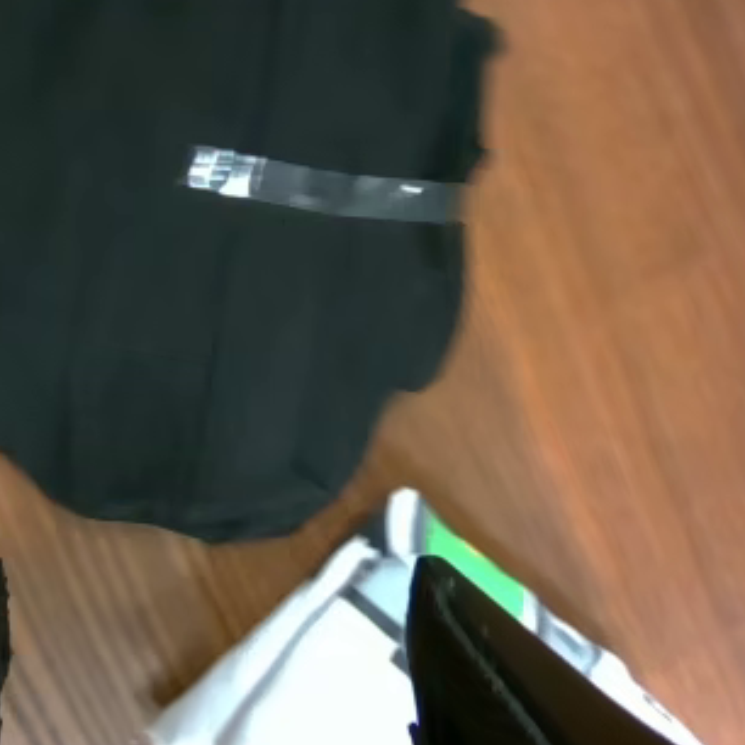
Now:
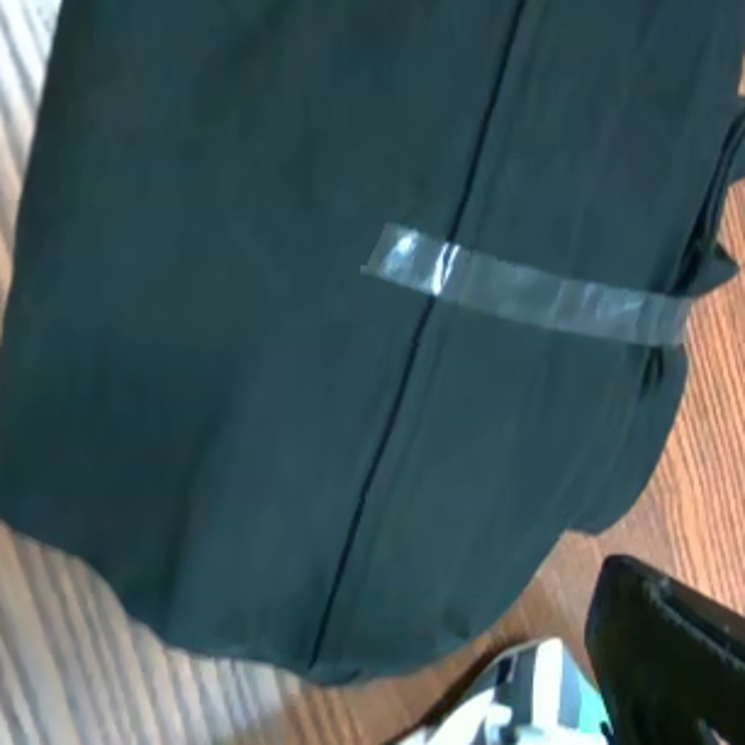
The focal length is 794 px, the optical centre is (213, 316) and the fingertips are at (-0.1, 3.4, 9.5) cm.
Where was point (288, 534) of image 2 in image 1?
[152, 406]
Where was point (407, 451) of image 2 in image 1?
[236, 328]
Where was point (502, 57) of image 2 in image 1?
[271, 5]
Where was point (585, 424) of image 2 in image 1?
[383, 293]
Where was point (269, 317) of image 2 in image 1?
[111, 229]
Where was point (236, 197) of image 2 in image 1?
[74, 136]
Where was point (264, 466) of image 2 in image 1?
[124, 352]
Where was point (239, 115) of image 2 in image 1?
[70, 72]
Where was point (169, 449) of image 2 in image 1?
[49, 347]
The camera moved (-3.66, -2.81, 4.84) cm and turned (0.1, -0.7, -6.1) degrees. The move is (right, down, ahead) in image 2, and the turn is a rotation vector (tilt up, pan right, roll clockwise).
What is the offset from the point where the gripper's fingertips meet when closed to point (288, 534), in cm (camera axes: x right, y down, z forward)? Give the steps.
In image 1: (152, 406)
Lens distortion: small
With the camera's turn undone = (152, 406) rotated by (-0.1, 0.7, 6.1) degrees = (152, 401)
Shift in x = 152 - 288 = -136 px
Pixels from centre = 152 - 213 = -61 px
Depth = (focal length * move right - pixels from centre * move ahead) / shift = (794 * (-3.66) - (-61) * 4.84) / (-136) = (-2906.04 - (-295.24)) / (-136) = -2610.8 / (-136) = 19.2 cm
Right of the camera = (x - centre x) * depth / focal length = (288 - 213) * 19.2 / 794 = 1.8 cm
Down from the camera = (y - centre y) * depth / focal length = (534 - 316) * 19.2 / 794 = 5.3 cm
Offset = (right, down, depth) - fingertips = (1.8, 5.3, 19.2) - (-0.1, 3.4, 9.5) = (1.9, 1.9, 9.7) cm
Between the fingers? no
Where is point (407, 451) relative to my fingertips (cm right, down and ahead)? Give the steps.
In image 1: (236, 328)
Lens distortion: small
With the camera's turn undone = (236, 328) rotated by (-0.1, 0.7, 6.1) degrees = (244, 332)
Shift in x = 244 - 407 = -163 px
Pixels from centre = 244 - 213 = 31 px
Depth = (focal length * move right - pixels from centre * move ahead) / shift = (794 * (-3.66) - 31 * 4.84) / (-163) = (-2906.04 - 150.04) / (-163) = -3056.08 / (-163) = 18.7 cm
Right of the camera = (x - centre x) * depth / focal length = (407 - 213) * 18.7 / 794 = 4.6 cm
Down from the camera = (y - centre y) * depth / focal length = (451 - 316) * 18.7 / 794 = 3.2 cm
Offset = (right, down, depth) - fingertips = (4.6, 3.2, 18.7) - (-0.1, 3.4, 9.5) = (4.7, -0.2, 9.2) cm
Between the fingers? no
